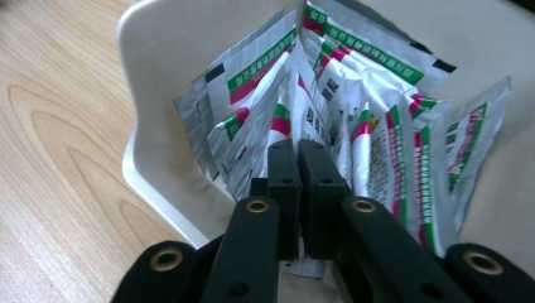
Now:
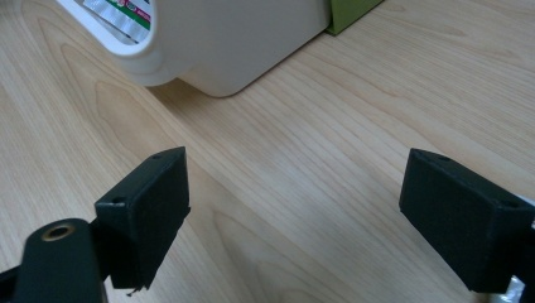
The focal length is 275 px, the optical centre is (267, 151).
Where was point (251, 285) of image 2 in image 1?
out of view
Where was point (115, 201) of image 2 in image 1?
on the gripper
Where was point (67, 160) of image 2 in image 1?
out of view
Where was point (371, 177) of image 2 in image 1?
out of view
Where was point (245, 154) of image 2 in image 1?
out of view
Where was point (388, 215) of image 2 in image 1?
out of view
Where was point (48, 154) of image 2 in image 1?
out of view
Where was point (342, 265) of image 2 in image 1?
out of view
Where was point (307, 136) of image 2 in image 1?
out of view
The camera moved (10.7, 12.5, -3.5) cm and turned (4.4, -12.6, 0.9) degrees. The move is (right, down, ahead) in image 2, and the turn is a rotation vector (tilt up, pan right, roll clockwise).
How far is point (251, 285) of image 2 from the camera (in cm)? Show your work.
Match in image 1: out of view, so can't triangulate
Depth by eye ≈ 11.3 cm
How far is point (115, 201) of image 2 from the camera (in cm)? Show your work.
Match in image 1: it moves with the camera, so can't triangulate
Depth by eye ≈ 6.1 cm
